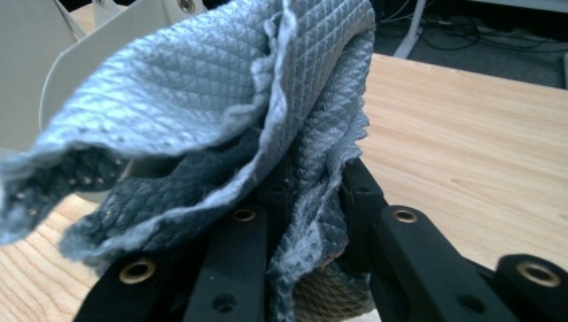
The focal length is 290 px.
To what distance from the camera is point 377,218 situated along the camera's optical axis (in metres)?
0.075

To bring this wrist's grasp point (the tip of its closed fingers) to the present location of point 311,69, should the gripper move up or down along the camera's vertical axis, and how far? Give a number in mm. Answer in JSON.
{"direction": "up", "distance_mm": 35}

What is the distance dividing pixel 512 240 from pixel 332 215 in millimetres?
203

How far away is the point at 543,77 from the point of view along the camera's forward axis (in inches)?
51.93

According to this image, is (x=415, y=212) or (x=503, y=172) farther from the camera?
(x=503, y=172)

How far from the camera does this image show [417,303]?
53 mm

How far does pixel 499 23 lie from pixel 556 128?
1812 millimetres

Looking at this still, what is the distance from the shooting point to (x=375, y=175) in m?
0.253

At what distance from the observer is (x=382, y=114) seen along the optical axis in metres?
0.303

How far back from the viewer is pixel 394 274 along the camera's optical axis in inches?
2.60

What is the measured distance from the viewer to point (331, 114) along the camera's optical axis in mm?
95

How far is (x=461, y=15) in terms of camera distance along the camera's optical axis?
1.667 metres

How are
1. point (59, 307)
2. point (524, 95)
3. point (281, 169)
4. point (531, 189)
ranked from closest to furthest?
point (281, 169)
point (59, 307)
point (531, 189)
point (524, 95)

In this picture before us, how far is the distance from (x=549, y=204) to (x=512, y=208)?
0.029 metres

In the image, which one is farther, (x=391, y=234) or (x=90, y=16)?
(x=90, y=16)

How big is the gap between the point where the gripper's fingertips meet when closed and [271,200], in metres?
0.036

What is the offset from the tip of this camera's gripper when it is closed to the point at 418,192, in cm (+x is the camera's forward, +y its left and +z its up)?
(12.6, -10.3, -1.7)

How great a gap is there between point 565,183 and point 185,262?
12.00 inches

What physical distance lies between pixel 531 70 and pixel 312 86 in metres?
1.769

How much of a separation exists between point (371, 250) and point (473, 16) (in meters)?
2.084

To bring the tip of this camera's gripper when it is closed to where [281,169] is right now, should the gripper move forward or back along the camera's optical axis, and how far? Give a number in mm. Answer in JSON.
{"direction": "back", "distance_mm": 23}

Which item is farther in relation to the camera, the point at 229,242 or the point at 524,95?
the point at 524,95

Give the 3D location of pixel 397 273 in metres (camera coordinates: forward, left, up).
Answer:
(0.061, -0.024, -0.024)

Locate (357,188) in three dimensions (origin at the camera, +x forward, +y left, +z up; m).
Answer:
(0.080, -0.020, -0.007)

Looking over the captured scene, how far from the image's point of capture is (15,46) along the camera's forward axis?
19.3cm

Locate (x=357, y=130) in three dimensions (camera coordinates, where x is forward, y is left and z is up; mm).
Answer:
(97, -25, 10)

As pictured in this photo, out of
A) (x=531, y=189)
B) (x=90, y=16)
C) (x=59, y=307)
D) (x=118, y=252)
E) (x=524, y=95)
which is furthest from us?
(x=90, y=16)
